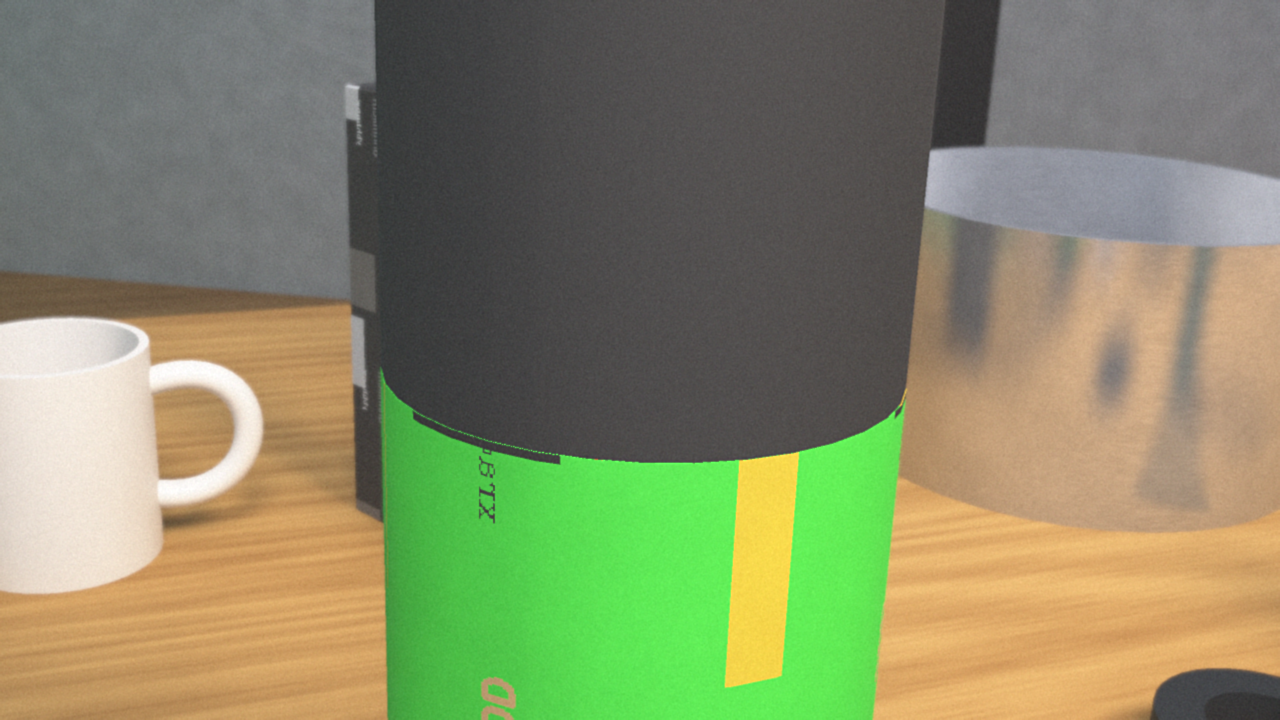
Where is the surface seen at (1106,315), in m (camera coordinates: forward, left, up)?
(0.534, -0.172, 0.016)

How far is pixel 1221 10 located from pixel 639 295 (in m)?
3.068

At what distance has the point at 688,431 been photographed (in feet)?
0.667

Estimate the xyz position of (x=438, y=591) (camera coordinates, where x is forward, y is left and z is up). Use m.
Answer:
(0.225, 0.031, -0.036)

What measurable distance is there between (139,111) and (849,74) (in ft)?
11.281

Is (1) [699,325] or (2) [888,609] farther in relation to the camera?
(2) [888,609]

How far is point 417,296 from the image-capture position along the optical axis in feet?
0.701

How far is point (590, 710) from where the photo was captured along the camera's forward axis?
0.714 ft

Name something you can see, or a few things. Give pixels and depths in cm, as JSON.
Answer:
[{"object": "mug", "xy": [96, 451], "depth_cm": 47.6}]

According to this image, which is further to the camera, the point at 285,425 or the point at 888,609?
the point at 285,425

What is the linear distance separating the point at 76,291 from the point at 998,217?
309.0 cm

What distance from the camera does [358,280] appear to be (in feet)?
1.709

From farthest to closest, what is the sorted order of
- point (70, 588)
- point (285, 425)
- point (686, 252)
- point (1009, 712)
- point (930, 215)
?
point (285, 425), point (930, 215), point (70, 588), point (1009, 712), point (686, 252)

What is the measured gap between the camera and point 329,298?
3438mm

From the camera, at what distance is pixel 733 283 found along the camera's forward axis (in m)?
0.198

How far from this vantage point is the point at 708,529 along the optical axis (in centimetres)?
20.9

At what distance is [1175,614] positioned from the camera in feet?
1.635

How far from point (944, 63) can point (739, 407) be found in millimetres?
1237
